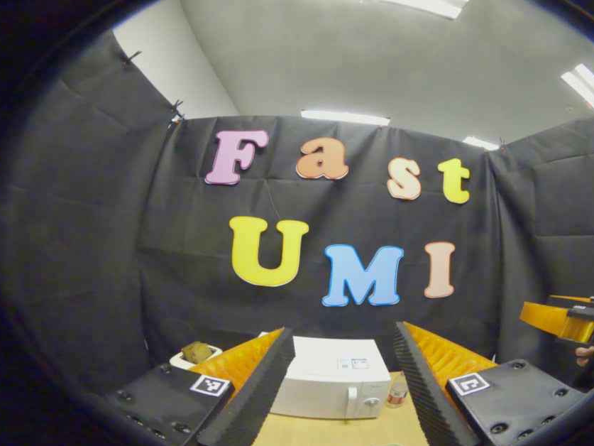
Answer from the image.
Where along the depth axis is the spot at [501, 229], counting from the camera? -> 36.8 in.
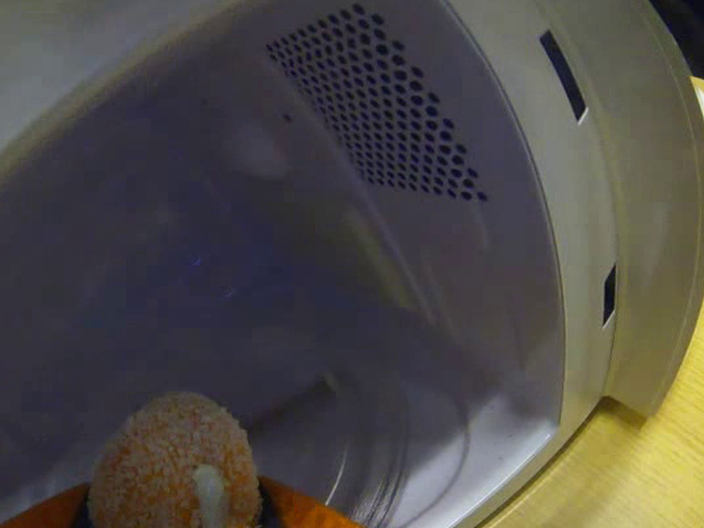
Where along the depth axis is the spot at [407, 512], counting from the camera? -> 5.3 in.
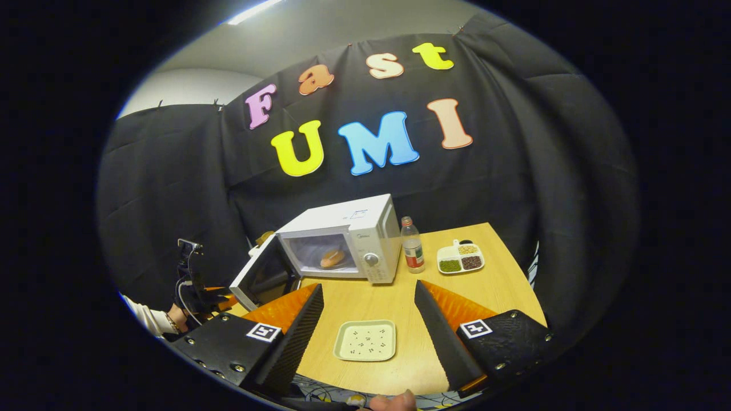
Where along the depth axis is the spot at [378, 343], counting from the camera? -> 12.7 in.
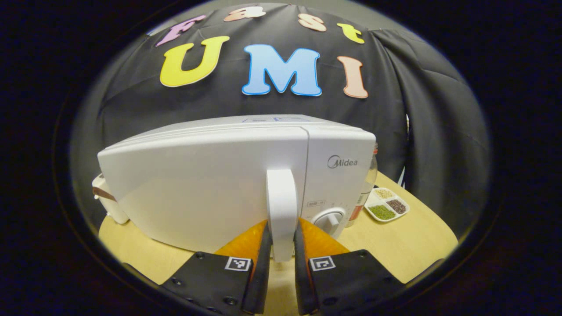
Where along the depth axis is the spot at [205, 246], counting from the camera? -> 6.8 in.
